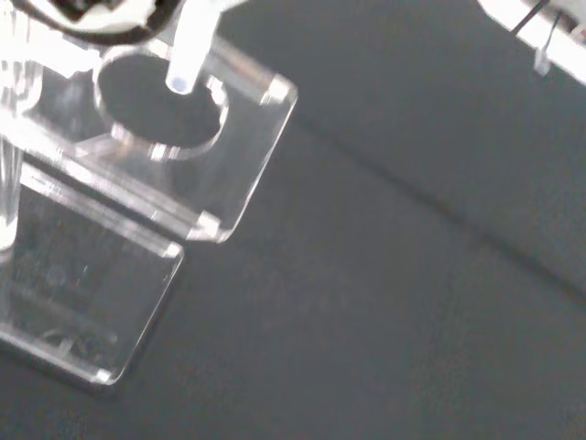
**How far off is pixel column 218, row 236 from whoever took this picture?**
The picture puts pixel column 218, row 236 at a depth of 189 mm.

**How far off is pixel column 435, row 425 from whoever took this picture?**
The picture puts pixel column 435, row 425 at a depth of 419 mm.

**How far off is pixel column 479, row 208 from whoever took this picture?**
The picture puts pixel column 479, row 208 at a depth of 550 mm.

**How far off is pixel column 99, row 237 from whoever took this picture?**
The picture puts pixel column 99, row 237 at a depth of 364 mm.

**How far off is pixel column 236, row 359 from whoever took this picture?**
The picture puts pixel column 236, row 359 at a depth of 371 mm.

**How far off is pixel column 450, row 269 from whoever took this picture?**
The picture puts pixel column 450, row 269 at a depth of 496 mm.

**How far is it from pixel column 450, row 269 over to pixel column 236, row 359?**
The direct distance between pixel column 450, row 269 and pixel column 236, row 359 works out to 221 mm.

